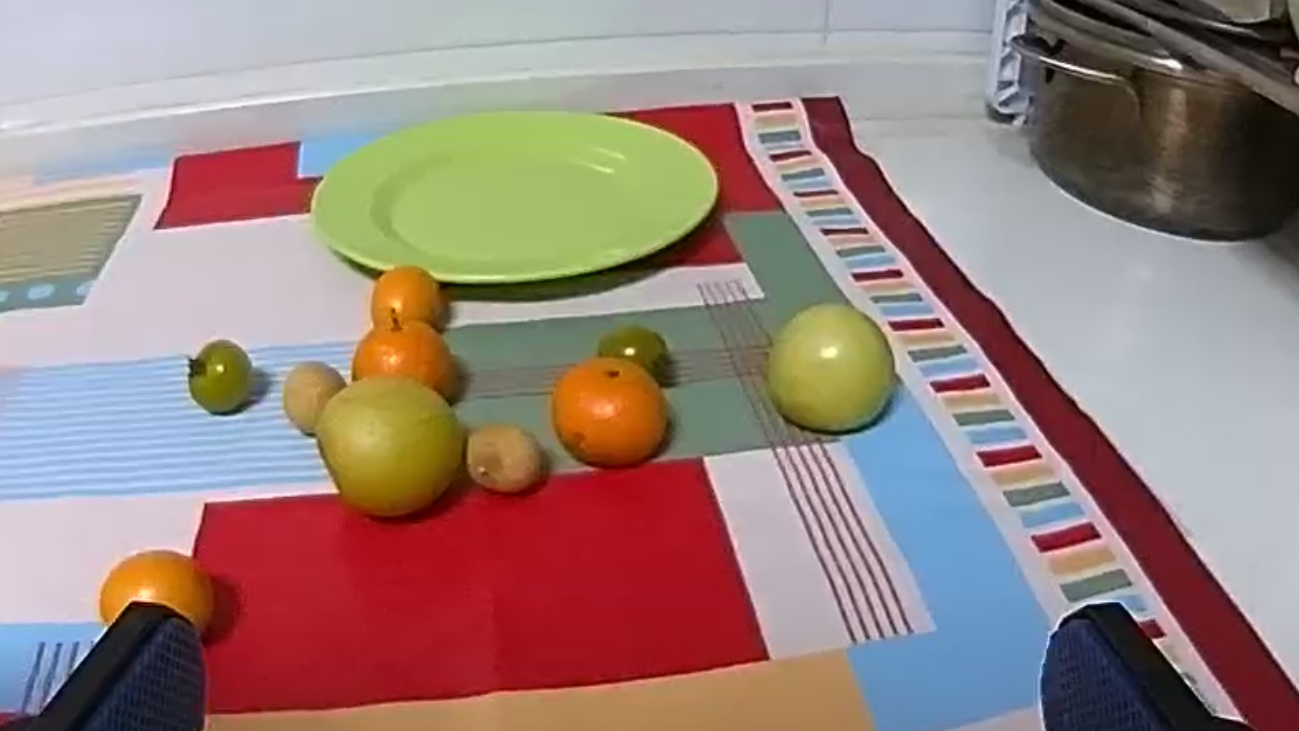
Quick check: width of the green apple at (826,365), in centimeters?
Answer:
Roughly 4.8 cm
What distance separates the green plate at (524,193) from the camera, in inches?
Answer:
Roughly 22.4 in
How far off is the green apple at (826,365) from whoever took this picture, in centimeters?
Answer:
Roughly 37.2 cm
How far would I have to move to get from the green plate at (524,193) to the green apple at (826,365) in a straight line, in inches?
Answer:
Roughly 9.9 in
